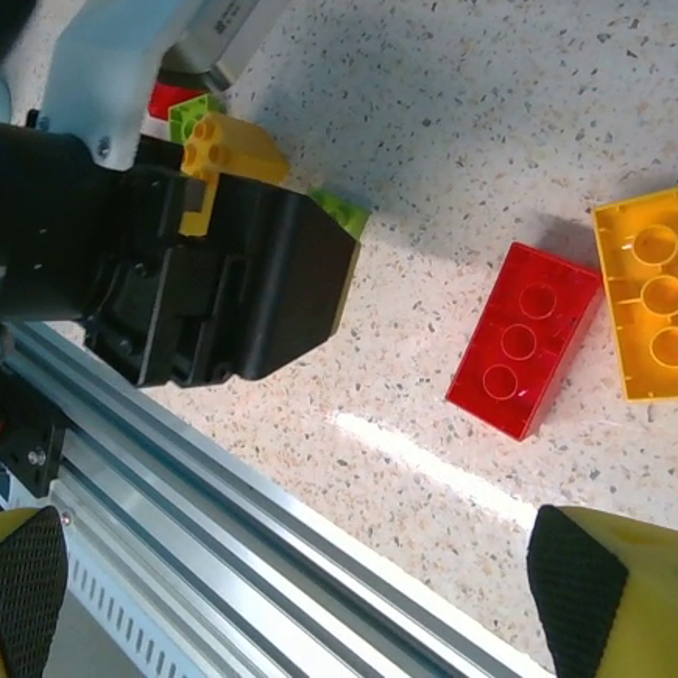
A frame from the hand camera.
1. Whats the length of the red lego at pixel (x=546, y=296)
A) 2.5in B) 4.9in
A
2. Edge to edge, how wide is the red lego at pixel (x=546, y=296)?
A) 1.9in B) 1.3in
B
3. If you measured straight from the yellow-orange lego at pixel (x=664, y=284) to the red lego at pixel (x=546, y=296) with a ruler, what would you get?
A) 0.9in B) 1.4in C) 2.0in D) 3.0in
B
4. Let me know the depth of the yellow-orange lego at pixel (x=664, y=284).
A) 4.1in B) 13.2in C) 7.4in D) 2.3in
C
